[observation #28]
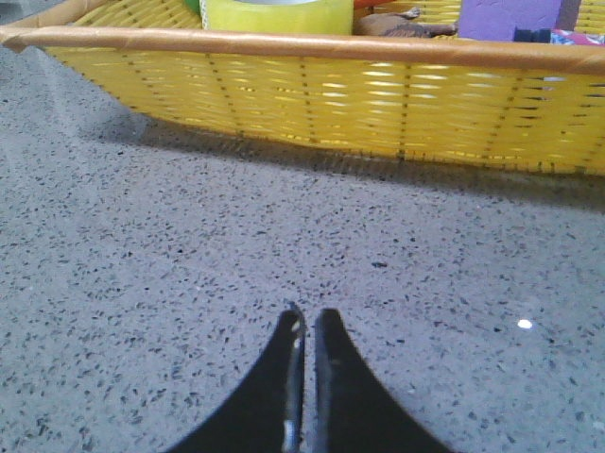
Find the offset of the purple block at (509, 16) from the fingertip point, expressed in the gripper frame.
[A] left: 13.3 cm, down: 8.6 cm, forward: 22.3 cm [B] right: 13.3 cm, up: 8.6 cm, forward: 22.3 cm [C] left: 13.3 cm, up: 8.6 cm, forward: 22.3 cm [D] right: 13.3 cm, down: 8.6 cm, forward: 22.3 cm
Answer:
[B]
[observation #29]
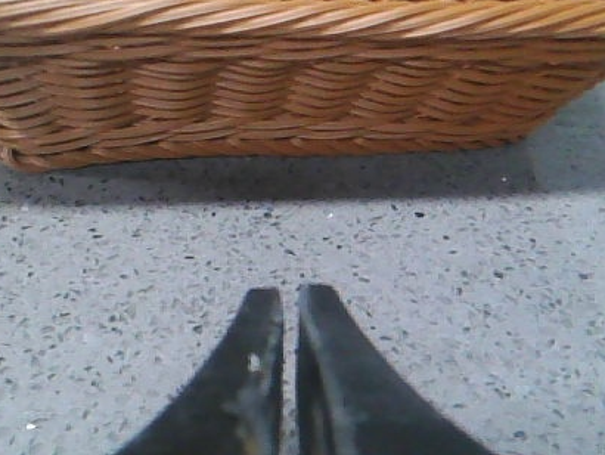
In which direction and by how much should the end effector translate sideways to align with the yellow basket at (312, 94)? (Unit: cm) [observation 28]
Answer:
right: 0.4 cm
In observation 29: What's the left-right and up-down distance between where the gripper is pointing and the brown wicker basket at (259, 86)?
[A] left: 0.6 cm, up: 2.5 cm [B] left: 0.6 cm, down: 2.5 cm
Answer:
[A]
